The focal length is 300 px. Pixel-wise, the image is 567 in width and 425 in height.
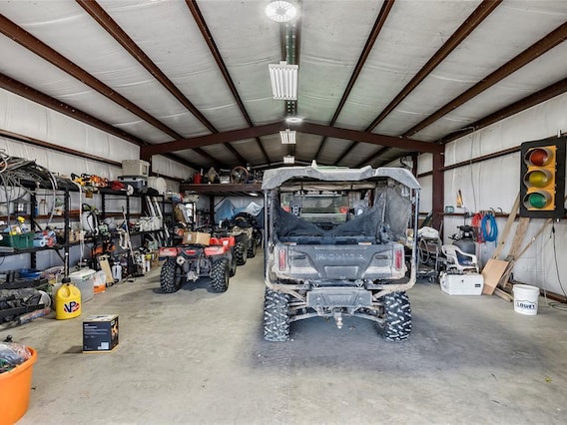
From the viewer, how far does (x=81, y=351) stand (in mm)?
3171

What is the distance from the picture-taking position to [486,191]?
21.8 feet

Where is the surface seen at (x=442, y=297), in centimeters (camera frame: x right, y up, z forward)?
(273, -146, 511)

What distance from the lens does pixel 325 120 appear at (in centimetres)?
823

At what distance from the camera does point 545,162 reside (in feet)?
14.8

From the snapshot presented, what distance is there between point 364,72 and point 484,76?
6.16 feet

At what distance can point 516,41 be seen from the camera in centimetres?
378

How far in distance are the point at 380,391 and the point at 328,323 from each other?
155cm

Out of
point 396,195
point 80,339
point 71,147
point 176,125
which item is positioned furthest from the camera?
point 176,125

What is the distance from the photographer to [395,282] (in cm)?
328

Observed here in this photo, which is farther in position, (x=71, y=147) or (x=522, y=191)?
(x=71, y=147)

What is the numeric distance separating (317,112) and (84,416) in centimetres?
719

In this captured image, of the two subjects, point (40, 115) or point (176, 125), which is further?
point (176, 125)

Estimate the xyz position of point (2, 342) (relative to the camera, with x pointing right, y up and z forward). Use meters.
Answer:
(-2.19, -1.02, 2.37)

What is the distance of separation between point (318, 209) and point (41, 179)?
4145 millimetres

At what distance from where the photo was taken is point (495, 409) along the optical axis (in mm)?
2208

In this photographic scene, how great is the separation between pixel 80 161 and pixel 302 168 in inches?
218

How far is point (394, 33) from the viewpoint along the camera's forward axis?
12.9ft

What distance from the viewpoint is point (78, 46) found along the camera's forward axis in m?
3.99

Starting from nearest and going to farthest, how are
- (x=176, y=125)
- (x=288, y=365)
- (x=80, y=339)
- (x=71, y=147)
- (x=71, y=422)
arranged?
(x=71, y=422), (x=288, y=365), (x=80, y=339), (x=71, y=147), (x=176, y=125)

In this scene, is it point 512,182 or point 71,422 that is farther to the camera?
point 512,182

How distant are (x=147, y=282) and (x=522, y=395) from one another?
608cm

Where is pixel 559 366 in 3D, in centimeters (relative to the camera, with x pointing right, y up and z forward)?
(260, -145, 279)
